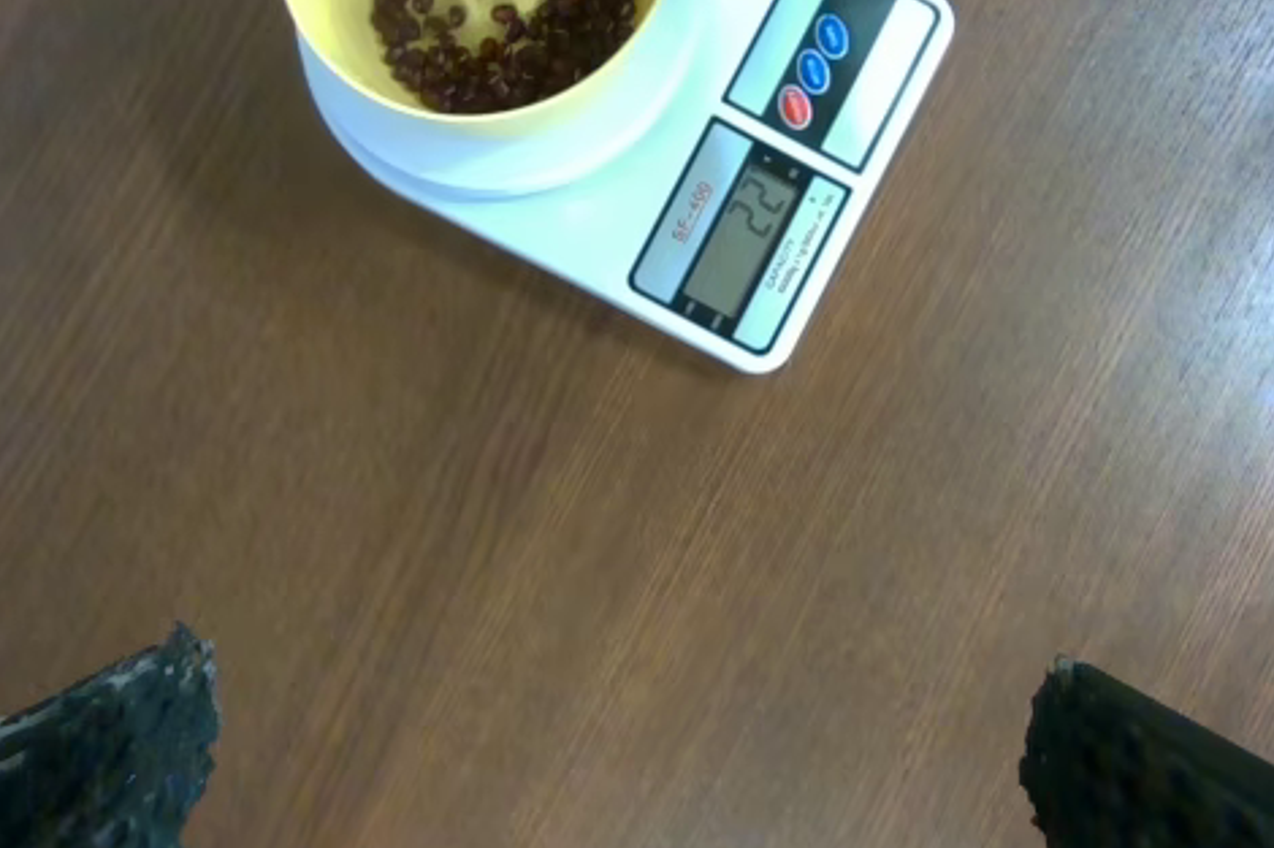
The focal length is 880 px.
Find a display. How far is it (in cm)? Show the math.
Pixel: (763, 199)
Edge pixels: (708, 307), (774, 176)
Apparent size = sqrt((774 - 708)^2 + (307 - 176)^2) = 147 px
Physical size ≈ 5.2 cm
Depth = focal length * physical size / apparent size = 880 * 5.2 / 147 = 31.1 cm
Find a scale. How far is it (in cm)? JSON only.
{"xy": [679, 201], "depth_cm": 30.7}
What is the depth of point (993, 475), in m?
0.312
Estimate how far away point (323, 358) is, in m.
0.334
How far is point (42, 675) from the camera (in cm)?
33.0
